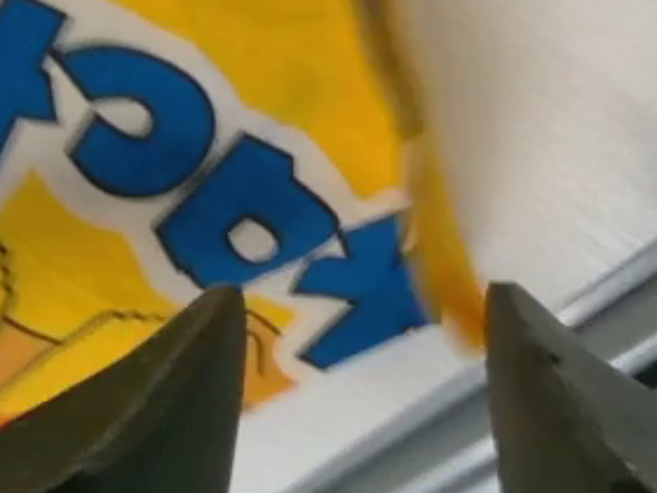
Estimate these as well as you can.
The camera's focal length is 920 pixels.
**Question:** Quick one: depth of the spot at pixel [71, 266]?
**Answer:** 26.6 cm.

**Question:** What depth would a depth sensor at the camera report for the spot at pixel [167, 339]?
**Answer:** 11.6 cm.

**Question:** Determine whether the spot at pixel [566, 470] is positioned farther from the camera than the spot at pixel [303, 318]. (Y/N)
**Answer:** N.

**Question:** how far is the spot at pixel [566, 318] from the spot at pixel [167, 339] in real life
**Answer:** 19.7 cm.

